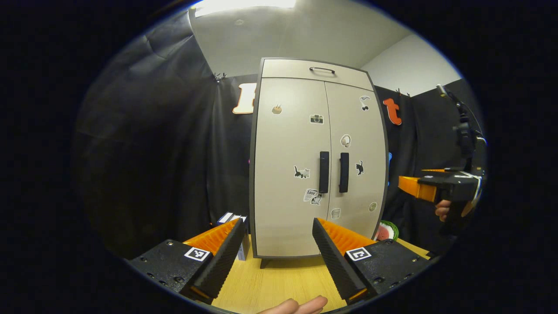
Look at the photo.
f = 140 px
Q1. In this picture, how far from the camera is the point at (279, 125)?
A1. 431 mm

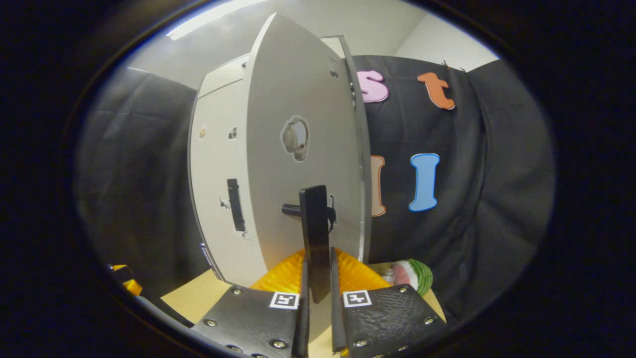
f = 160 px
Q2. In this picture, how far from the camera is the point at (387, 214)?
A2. 715 mm

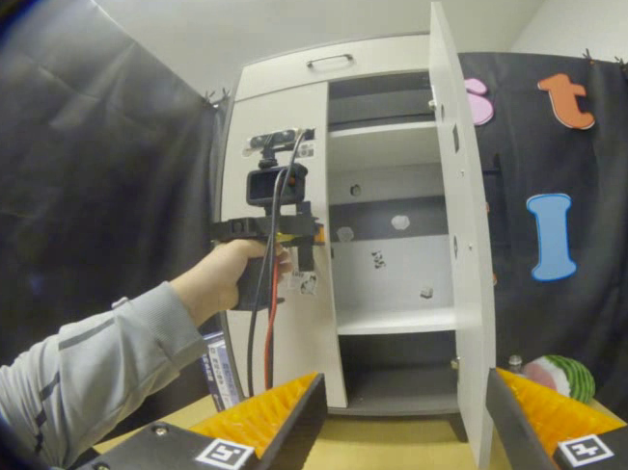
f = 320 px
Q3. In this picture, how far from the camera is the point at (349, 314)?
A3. 767 mm

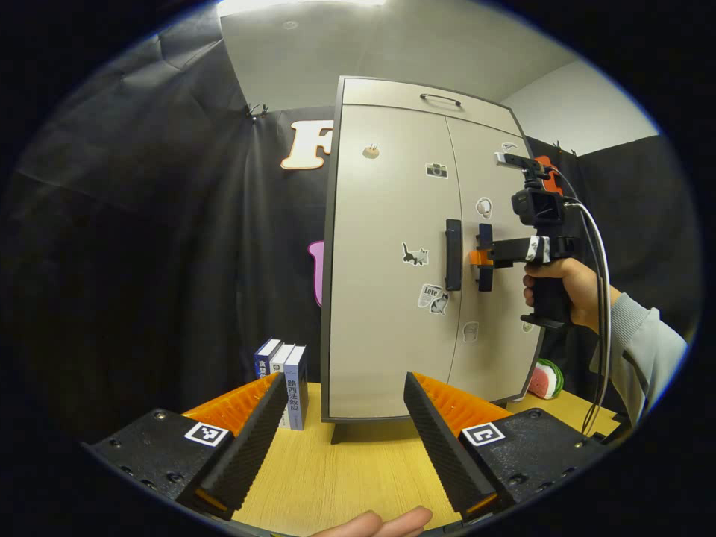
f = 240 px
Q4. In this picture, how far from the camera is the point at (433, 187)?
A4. 425 mm

